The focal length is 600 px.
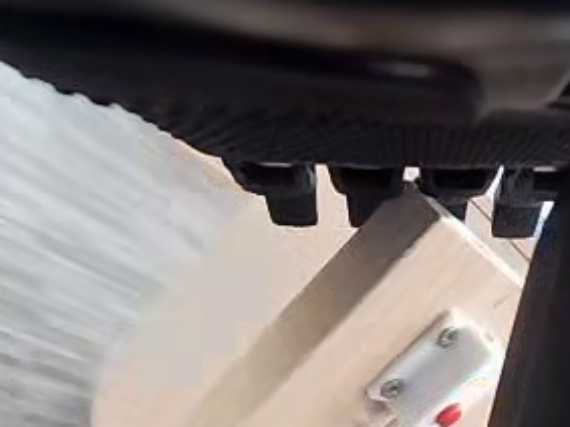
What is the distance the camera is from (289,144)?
0.241 ft

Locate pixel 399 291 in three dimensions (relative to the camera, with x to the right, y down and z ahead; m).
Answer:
(0.019, 0.013, 0.101)

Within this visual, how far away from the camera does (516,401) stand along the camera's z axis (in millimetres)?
59

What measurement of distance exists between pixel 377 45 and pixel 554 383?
33 mm

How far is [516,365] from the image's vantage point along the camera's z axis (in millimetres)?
60

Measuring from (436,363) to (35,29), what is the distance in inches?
3.06

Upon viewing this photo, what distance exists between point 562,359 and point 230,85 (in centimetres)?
3.7

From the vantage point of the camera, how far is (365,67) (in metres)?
0.048

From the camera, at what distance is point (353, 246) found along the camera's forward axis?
11.2cm

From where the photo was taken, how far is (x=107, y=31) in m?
0.052

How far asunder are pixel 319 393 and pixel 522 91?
0.233 ft

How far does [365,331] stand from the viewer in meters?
0.101

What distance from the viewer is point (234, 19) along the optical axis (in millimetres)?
48

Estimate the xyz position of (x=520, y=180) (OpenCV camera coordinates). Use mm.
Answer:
(38, -6, 95)

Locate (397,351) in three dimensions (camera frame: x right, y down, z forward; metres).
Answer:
(0.020, 0.024, 0.104)

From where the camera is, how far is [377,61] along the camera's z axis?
0.047 m
